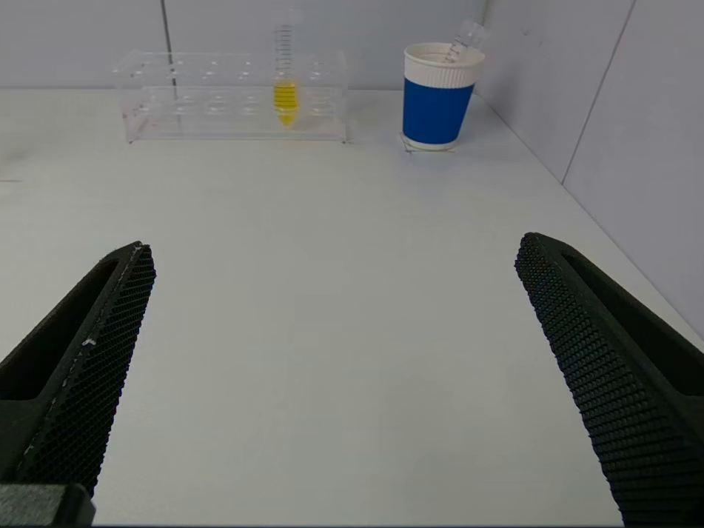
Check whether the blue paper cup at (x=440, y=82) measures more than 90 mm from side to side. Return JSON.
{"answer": false}
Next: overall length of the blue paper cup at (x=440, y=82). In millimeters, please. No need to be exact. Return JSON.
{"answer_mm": 109}
